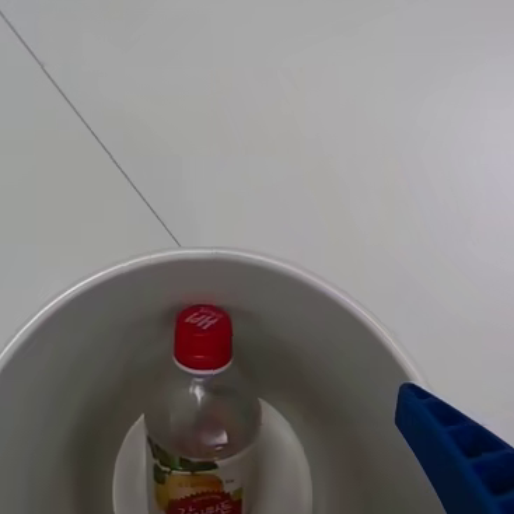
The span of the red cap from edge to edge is 3 cm.
